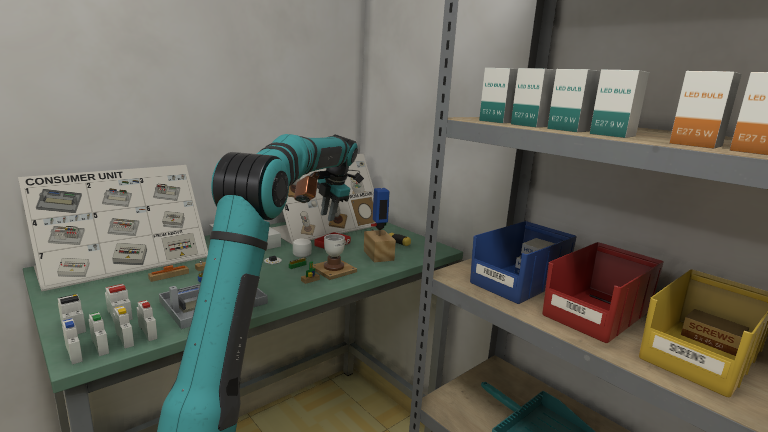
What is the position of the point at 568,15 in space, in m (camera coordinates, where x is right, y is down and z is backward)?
(0.490, -0.533, -1.192)

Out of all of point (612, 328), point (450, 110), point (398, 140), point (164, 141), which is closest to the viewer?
point (612, 328)

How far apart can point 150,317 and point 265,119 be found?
880 mm

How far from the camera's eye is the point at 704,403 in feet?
2.389

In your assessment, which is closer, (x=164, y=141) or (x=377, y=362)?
(x=164, y=141)

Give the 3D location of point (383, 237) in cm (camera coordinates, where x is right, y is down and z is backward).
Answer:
(-0.2, 6.9, -144.9)

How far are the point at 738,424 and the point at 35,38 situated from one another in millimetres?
1702

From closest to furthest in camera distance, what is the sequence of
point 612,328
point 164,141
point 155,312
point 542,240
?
point 612,328 < point 155,312 < point 542,240 < point 164,141

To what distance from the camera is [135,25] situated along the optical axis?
50.82 inches

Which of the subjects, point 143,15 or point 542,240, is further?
point 143,15

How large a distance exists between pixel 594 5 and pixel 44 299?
1.549 meters

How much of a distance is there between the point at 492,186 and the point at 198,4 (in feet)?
3.548

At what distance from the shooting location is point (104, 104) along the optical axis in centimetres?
128.9

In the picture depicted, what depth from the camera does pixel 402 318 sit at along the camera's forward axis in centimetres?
190.0

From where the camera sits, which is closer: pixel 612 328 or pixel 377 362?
pixel 612 328

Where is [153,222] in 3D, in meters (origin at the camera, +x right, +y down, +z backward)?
(-0.681, 0.019, -1.326)

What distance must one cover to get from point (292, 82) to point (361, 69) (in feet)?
1.077

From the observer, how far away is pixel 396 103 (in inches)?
68.21

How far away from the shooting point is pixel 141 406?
1.585 meters

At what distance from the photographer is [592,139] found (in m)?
0.791

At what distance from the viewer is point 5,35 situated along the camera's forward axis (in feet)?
3.662

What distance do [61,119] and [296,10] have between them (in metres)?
0.826

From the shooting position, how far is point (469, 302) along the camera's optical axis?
1063 mm
